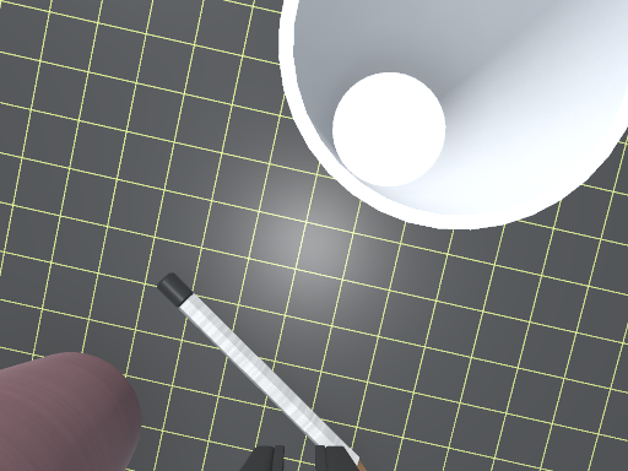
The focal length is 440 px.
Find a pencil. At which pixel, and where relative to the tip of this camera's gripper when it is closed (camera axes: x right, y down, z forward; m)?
[250, 363], offset (-0.023, -0.002, 0.072)

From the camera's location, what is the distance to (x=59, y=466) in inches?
4.93

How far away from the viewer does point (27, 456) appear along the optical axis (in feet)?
0.384

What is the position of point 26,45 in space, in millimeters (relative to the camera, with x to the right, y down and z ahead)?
(-122, -81, 187)

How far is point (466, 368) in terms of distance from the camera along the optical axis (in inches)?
7.60

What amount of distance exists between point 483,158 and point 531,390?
11.5 centimetres

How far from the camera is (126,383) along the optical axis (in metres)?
0.192

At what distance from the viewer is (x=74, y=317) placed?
0.633 feet

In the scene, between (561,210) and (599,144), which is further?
(561,210)

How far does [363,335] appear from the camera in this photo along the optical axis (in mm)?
192

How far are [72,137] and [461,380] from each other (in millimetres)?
199

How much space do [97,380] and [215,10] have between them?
0.522 feet

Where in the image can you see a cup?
(458, 101)

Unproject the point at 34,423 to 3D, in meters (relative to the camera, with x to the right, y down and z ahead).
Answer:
(-0.082, 0.055, 0.129)

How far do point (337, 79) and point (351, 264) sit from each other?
0.076 m

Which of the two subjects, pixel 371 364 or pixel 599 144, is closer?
pixel 599 144

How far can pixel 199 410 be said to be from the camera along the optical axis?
0.639 feet

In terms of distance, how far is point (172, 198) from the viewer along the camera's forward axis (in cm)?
19.0
